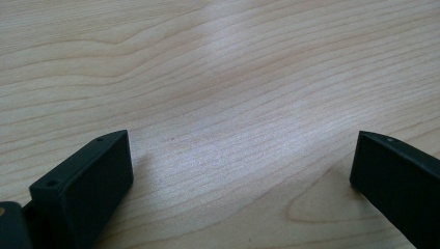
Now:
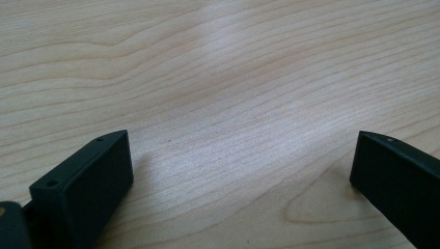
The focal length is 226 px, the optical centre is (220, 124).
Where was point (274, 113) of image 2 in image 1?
[277, 112]
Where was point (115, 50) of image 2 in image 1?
[119, 48]
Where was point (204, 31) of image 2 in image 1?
[208, 30]
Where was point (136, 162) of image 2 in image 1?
[138, 160]
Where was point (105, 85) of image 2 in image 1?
[109, 83]
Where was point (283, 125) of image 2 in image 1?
[286, 124]
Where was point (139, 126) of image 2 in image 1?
[142, 123]
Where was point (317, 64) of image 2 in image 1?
[320, 64]
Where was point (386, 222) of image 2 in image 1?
[388, 222]
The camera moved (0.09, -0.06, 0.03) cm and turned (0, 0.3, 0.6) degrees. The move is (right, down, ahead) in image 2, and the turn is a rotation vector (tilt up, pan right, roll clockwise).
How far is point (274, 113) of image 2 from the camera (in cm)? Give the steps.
In image 1: (277, 112)
Lens distortion: small
Without the rotation = (277, 112) rotated by (0, -0.3, -0.6) degrees = (276, 111)
Disparity in x = 276 - 274 = 2 px, too small to triangulate
Depth by eye: about 11.0 cm
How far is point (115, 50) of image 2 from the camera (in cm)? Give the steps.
In image 1: (119, 48)
Lens distortion: small
Without the rotation = (119, 48) rotated by (0, -0.3, -0.6) degrees = (117, 49)
Disparity in x = 117 - 115 = 2 px, too small to triangulate
Depth by eye: about 12.9 cm
